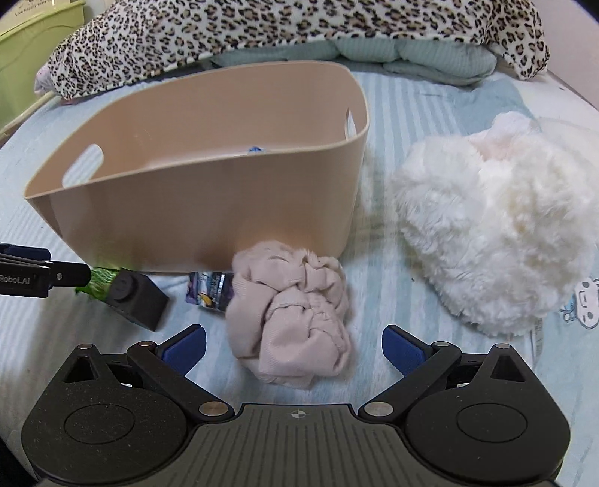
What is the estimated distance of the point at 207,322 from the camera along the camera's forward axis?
207 mm

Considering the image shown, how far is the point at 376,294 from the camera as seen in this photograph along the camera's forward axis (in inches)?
8.36

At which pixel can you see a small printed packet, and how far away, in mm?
(210, 290), 178 mm

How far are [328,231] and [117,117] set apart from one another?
0.314 metres

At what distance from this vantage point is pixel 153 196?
0.145m

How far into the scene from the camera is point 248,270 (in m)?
0.160

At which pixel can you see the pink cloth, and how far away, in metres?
(296, 315), 0.141 metres

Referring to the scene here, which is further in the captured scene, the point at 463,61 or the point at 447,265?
the point at 463,61

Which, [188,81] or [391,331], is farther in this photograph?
[188,81]

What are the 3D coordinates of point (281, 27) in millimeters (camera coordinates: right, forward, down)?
(-34, 439, -500)

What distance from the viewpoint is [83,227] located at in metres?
0.171

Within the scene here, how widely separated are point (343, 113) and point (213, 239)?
7.02 inches

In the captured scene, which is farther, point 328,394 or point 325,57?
point 325,57

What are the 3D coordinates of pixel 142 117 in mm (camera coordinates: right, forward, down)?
(-202, 289, -190)

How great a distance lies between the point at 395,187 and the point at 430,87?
1.537 feet

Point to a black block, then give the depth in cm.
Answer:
[137,296], 17.7 cm

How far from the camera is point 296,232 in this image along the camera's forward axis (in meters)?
0.178

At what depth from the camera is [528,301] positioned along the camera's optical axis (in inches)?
5.33

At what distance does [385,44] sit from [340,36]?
0.355 ft

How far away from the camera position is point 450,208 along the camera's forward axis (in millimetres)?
154
